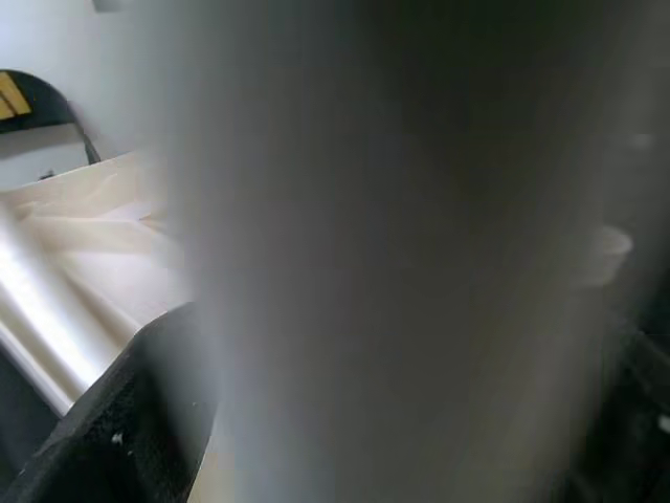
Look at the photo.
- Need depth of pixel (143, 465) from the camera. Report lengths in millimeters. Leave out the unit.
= 67
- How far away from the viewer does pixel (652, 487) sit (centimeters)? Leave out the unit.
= 6.1
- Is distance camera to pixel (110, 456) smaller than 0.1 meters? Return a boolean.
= true
